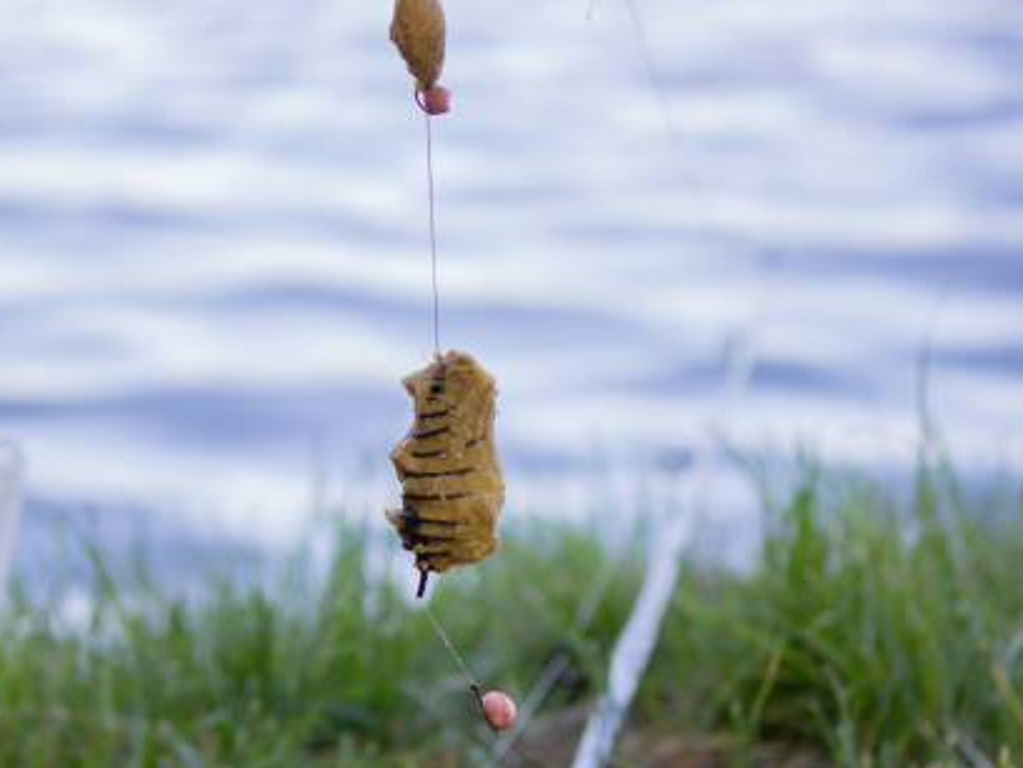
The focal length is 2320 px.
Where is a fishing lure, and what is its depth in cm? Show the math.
Position in the image: (448, 466)
Edge pixels: (423, 594), (453, 351)
Apparent span = sqrt((453 - 423)^2 + (594 - 351)^2) = 245 px
Physical span ≈ 5.5 cm
Distance from the camera = focal length * physical span / apparent span = 2320 * 5.5 / 245 = 52.1 cm
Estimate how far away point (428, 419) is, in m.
0.521
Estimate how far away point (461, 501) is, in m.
0.520
